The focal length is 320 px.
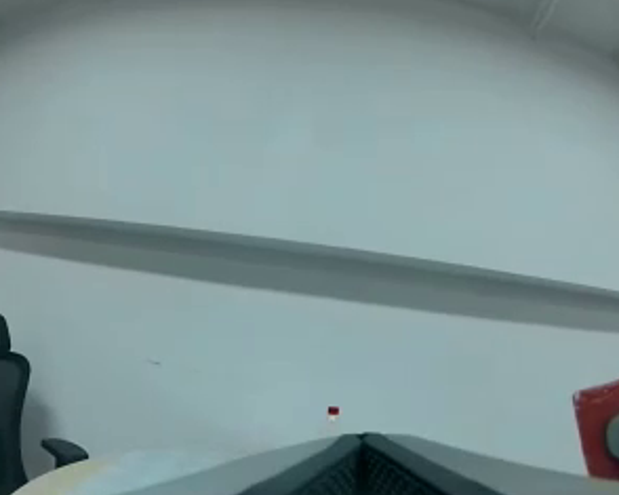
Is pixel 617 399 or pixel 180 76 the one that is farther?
pixel 180 76

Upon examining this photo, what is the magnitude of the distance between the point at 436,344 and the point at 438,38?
1499mm

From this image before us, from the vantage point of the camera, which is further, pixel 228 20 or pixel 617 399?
pixel 228 20

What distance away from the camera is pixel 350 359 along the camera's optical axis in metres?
1.116

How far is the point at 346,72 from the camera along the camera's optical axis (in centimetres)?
134.7

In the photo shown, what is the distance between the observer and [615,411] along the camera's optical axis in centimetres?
10.9

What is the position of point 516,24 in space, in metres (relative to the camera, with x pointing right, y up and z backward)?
(1.185, 1.388, -1.490)

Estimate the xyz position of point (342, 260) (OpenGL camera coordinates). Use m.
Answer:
(0.126, -0.048, -1.231)

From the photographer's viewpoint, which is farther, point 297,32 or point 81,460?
point 297,32

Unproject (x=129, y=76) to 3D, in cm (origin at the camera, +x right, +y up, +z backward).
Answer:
(-89.6, 85.3, -142.2)

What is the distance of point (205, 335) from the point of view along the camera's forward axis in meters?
1.175

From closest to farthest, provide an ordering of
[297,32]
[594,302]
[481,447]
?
[481,447] < [594,302] < [297,32]

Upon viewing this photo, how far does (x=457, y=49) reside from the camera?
1397 millimetres

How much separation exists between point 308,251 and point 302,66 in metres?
0.854

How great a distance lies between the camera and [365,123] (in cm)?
125.2

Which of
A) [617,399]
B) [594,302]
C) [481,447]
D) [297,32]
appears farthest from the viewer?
[297,32]

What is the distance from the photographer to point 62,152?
4.288 ft

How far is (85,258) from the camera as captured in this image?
1.310m

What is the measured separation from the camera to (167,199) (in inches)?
46.66

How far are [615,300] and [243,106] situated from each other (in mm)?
1917

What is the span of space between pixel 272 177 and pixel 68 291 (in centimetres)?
104.7

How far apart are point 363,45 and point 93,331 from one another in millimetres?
1762

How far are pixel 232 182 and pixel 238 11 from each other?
1084 millimetres
